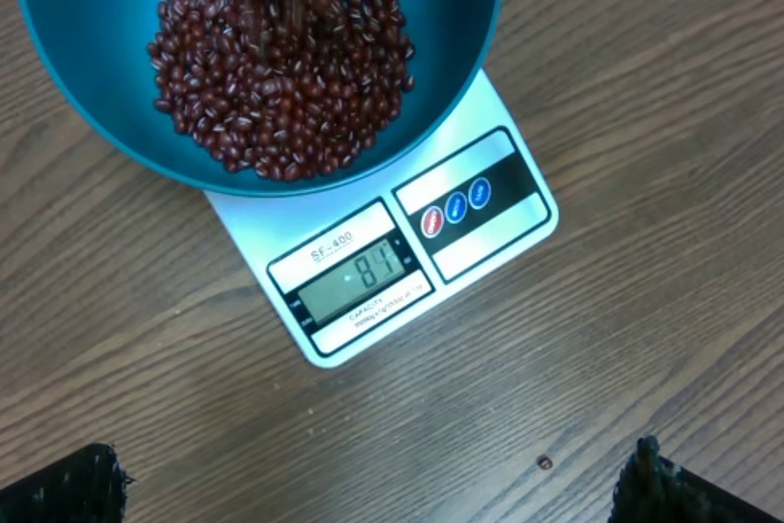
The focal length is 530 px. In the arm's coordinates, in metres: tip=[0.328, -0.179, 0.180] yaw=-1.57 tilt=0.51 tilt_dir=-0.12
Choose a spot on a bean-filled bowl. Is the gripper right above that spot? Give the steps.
Bean-filled bowl: at (268, 97)
Spot straight below the gripper: (354, 369)
Gap right in the picture: about -0.039 m
Gap up in the picture: about 0.122 m
Picture right, in the arm's axes = (cos(yaw), sin(yaw)) = (cos(-1.57), sin(-1.57)) = (0.001, -1.000)
Picture up, in the arm's axes = (-sin(yaw), cos(yaw)) = (1.000, 0.001)
Move = gap right * picture right + gap up * picture up = -0.039 * (0.001, -1.000) + 0.122 * (1.000, 0.001) = (0.122, 0.039) m
New position = tip + move = (0.328, -0.179) + (0.122, 0.039) = (0.450, -0.140) m
Distance to move = sqrt(0.122^2 + 0.039^2) = 0.128 m
Lined up (within 0.02 m)? 0.128 >= 0.02, so no
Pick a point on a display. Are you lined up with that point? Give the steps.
Display: at (371, 267)
Spot straight below the gripper: (354, 369)
Gap right in the picture: about 0.008 m
Gap up in the picture: about 0.054 m
Picture right, in the arm's axes = (cos(yaw), sin(yaw)) = (cos(-1.57), sin(-1.57)) = (0.001, -1.000)
Picture up, in the arm's axes = (-sin(yaw), cos(yaw)) = (1.000, 0.001)
Move = gap right * picture right + gap up * picture up = 0.008 * (0.001, -1.000) + 0.054 * (1.000, 0.001) = (0.054, -0.008) m
New position = tip + move = (0.328, -0.179) + (0.054, -0.008) = (0.382, -0.187) m
Distance to move = sqrt(0.054^2 + (-0.008)^2) = 0.055 m
Lined up (within 0.02 m)? 0.055 >= 0.02, so no
